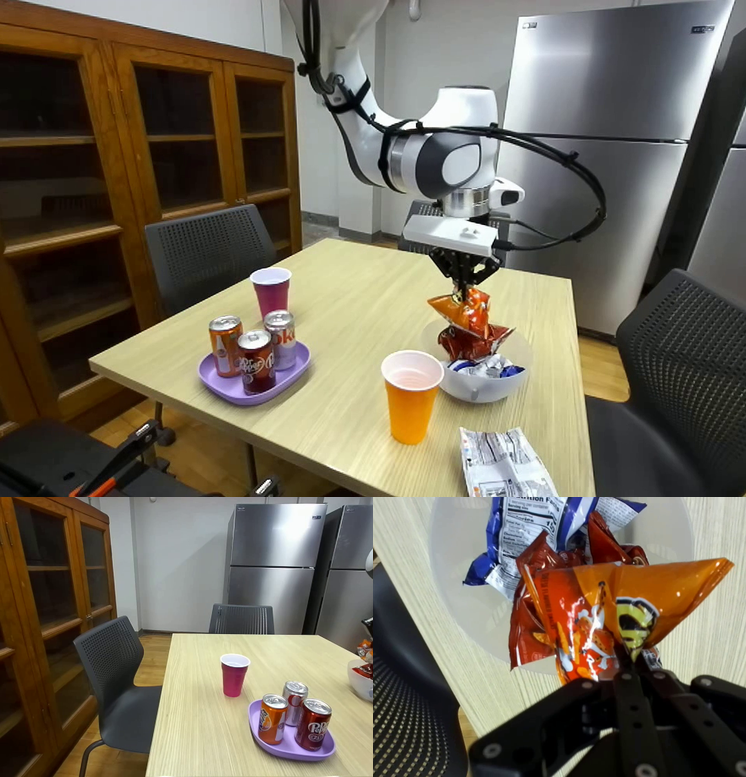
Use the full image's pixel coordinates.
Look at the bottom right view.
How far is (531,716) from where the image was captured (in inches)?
3.95

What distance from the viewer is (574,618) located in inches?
6.08

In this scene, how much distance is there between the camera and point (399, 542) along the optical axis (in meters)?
0.300

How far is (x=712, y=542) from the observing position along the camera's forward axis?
282 mm

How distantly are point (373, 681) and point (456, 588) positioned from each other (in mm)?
493

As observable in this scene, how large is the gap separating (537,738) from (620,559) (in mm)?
151

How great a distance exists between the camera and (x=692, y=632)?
341 mm

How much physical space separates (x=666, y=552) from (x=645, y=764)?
0.210 meters

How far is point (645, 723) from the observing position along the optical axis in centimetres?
8.6

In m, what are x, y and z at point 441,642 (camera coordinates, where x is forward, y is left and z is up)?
(0.369, 0.149, -0.007)

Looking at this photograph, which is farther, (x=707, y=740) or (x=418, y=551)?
(x=418, y=551)

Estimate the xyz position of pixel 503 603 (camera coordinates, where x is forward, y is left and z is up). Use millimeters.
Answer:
(287, 56, 33)

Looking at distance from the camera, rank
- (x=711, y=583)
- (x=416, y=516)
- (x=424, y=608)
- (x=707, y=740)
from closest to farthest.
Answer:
(x=707, y=740) → (x=711, y=583) → (x=416, y=516) → (x=424, y=608)

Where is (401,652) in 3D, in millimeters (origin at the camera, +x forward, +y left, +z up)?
(715, 385, -38)

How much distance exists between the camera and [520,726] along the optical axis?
0.312 ft

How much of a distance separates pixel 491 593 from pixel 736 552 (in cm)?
25.5

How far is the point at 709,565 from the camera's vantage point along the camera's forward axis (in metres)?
0.131

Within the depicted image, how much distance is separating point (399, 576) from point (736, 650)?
41.2 centimetres

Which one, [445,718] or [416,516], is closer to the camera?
[416,516]

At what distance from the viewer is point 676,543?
0.219 meters

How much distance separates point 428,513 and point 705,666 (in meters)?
0.371

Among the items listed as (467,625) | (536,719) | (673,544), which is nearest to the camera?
(536,719)

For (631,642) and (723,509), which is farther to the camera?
(723,509)
